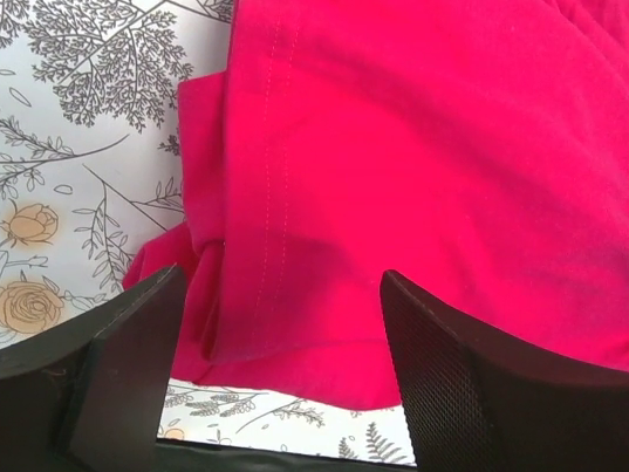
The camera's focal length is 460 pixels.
Work out how much farther pixel <594, 12> lies from the camera than the cloth @ <421, 138> does. Use cm.
4.3 centimetres
How far away from the viewer does the table @ <46, 214> sit? Use cm.
18.4 centimetres
Pick the nearer of pixel <224, 284> and pixel <573, 70>.
pixel <224, 284>
From where the camera is, is pixel <97, 213> the more distant one compared to pixel <238, 128>?
yes
Using depth, how far is the cloth @ <421, 138> from the table @ <46, 214>? Use cm.
15.7 centimetres
What's the distance to pixel <221, 301> from the camera position? Use cm.
15.8 centimetres
Say the depth of pixel <70, 89>. Use cm.
17.1 centimetres
how far pixel <594, 12> from pixel <224, 284>
Use cm.
21.8 centimetres
